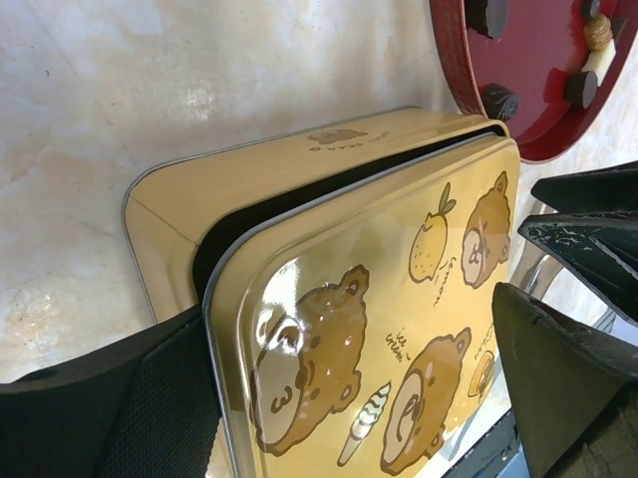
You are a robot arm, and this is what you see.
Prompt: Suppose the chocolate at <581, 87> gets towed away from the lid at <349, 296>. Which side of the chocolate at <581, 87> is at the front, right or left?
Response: right

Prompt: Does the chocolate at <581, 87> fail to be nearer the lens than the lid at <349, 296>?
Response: yes

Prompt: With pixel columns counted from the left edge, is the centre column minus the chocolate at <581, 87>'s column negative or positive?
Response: negative

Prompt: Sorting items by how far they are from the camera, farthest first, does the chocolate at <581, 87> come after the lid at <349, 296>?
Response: no

